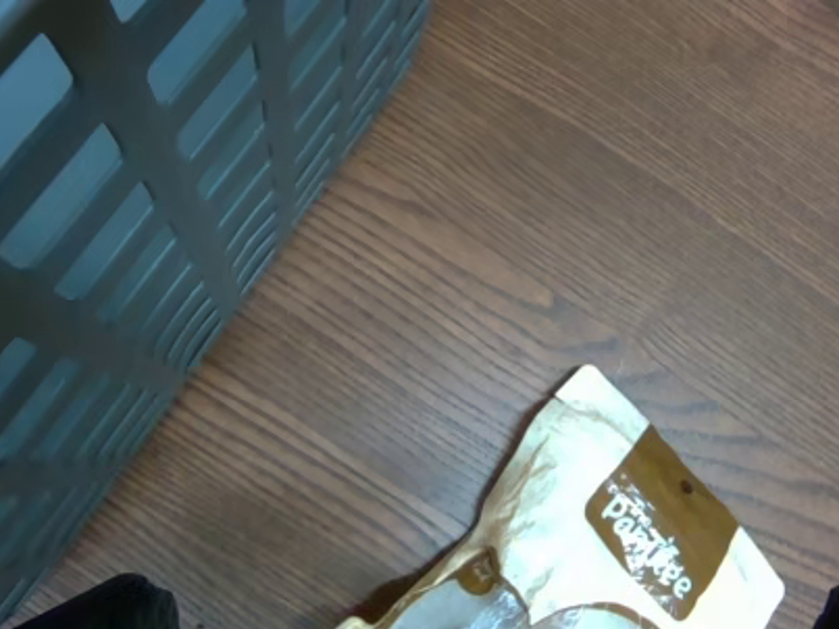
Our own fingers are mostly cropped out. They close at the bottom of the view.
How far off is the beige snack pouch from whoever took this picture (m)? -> 0.294 m
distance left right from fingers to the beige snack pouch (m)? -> 0.050 m to the right
